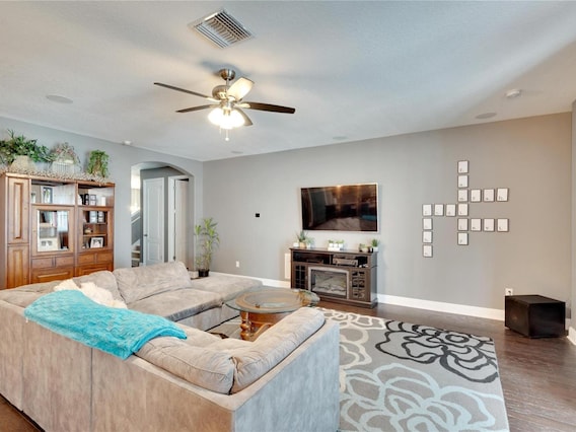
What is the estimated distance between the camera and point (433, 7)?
181cm

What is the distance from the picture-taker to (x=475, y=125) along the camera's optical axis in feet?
13.3

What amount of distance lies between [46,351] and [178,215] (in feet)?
18.2

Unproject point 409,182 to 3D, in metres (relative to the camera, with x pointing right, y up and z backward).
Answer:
(1.95, 0.54, -4.56)

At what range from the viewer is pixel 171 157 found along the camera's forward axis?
6162mm

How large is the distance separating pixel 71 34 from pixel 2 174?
2.68 metres

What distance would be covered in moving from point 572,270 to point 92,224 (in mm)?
6640

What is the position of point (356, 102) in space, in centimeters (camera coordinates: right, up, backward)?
(80, 132, -335)

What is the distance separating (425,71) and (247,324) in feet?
9.53

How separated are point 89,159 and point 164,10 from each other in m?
3.72

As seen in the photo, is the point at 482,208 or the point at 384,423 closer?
the point at 384,423

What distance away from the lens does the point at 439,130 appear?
14.1ft

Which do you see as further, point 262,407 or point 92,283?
point 92,283

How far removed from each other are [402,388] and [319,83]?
2.85 m

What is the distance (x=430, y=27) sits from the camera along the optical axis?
6.56ft

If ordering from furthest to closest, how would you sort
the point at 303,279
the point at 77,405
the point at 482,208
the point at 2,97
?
the point at 303,279 > the point at 482,208 > the point at 2,97 > the point at 77,405

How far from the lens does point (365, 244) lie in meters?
4.90

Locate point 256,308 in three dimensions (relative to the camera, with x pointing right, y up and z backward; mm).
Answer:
(-298, -880, -2766)

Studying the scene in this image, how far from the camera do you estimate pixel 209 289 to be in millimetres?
3766

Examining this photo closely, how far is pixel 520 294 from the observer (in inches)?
148

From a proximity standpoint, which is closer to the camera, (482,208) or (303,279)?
(482,208)

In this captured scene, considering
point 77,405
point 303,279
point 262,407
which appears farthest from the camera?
point 303,279

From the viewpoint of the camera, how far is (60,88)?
3113 mm
